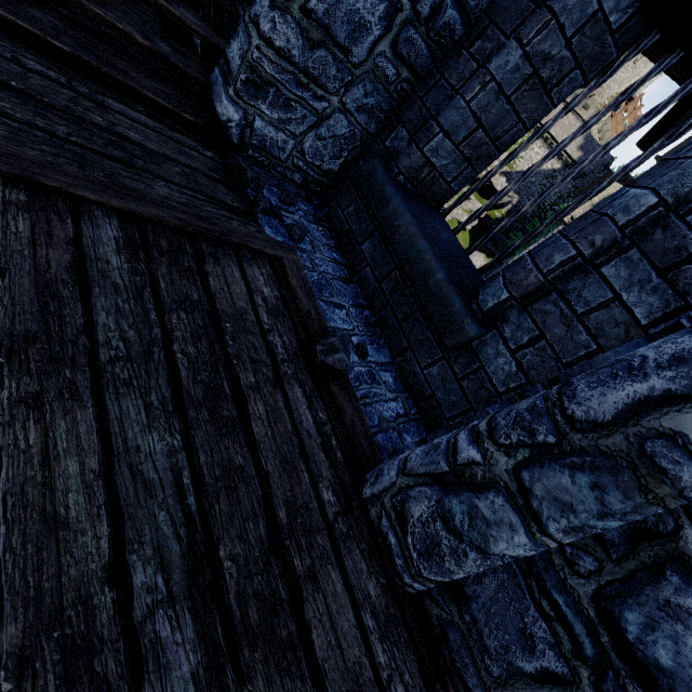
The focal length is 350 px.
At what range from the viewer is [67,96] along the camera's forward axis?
6.62 ft

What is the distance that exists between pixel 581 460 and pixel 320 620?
3.80 ft

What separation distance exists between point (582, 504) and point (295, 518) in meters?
1.10

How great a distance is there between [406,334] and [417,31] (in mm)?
2351

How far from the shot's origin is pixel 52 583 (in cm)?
93

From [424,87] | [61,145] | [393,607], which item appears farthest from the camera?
[424,87]

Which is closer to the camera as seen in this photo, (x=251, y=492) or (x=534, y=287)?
(x=251, y=492)

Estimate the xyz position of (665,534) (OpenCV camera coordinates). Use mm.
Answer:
(1103, 651, 1194)

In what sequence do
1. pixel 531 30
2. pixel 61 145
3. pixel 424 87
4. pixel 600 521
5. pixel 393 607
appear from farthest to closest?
pixel 424 87, pixel 531 30, pixel 61 145, pixel 393 607, pixel 600 521

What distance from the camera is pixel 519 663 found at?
1.46m

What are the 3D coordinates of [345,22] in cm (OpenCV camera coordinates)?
(0, -228, 244)

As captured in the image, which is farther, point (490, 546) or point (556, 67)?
point (556, 67)

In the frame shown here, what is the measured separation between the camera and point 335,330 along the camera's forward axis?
2.68 meters

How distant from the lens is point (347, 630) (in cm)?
143

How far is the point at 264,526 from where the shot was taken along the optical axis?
4.66ft

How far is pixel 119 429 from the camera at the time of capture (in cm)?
123

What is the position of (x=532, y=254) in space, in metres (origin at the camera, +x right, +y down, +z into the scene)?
(1.40, -0.68, 2.59)

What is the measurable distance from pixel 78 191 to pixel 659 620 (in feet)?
9.42

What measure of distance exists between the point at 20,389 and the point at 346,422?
1454mm

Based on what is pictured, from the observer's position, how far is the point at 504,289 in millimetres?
2457

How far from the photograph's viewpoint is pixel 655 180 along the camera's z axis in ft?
6.72

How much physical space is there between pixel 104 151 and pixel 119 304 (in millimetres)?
1161
